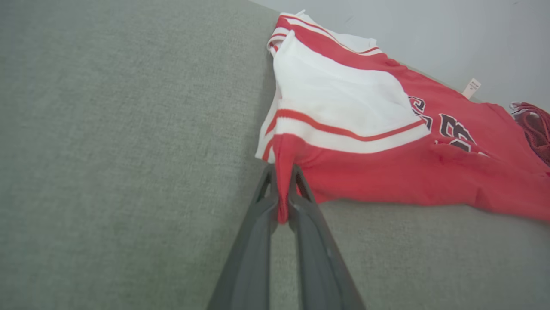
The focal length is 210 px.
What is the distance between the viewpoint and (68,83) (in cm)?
12.5

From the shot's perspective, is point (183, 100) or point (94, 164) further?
point (183, 100)

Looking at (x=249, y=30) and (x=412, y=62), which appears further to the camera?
(x=412, y=62)

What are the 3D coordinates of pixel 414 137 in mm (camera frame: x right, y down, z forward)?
(114, -21, 169)

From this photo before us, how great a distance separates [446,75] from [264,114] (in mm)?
773

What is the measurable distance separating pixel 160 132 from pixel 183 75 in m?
0.056

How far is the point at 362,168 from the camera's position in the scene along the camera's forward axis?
155 mm

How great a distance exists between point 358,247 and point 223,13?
0.912 ft

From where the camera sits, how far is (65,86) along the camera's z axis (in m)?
0.124

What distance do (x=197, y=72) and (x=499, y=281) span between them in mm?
307

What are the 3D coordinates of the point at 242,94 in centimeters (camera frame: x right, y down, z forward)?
(-2.6, -5.5, 16.6)

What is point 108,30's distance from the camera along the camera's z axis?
0.530 ft

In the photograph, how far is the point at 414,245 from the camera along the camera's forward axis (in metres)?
0.150

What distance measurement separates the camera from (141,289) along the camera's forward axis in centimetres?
9.3

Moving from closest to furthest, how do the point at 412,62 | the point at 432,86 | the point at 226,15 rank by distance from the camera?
the point at 226,15 → the point at 432,86 → the point at 412,62

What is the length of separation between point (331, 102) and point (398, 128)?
0.195ft

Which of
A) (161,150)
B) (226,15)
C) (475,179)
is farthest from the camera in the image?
(226,15)

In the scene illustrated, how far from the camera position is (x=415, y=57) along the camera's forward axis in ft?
1.971

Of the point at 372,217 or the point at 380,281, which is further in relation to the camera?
the point at 372,217

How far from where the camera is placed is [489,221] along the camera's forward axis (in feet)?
0.639

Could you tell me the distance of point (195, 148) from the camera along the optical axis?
0.131 m

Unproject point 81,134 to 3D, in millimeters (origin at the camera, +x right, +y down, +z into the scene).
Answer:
(-110, -16, 113)

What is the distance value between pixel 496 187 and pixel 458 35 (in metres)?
0.591
